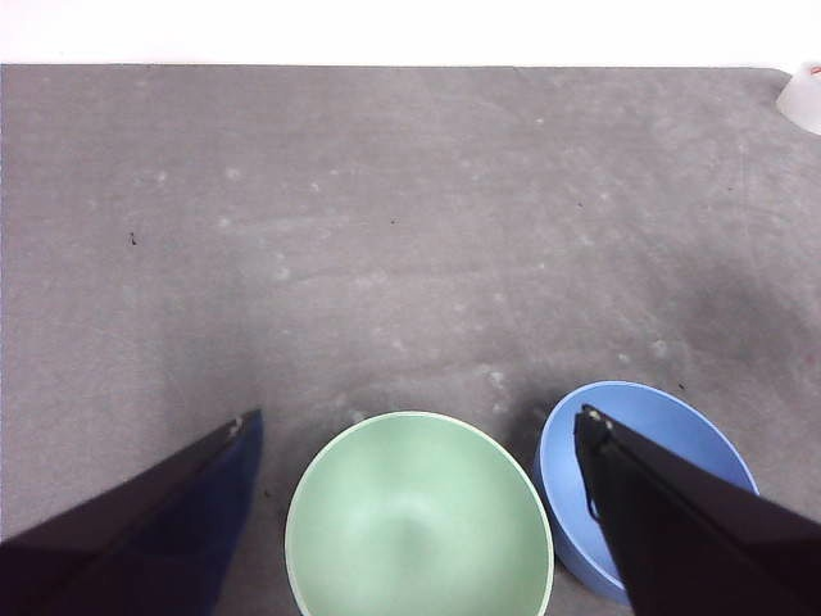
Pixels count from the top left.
To get the green bowl at (417, 519) over to the blue bowl at (645, 410), would it have to go right or left in the image?
right

To head to the blue bowl at (645, 410), should the green bowl at (417, 519) move down or up in the image?
up

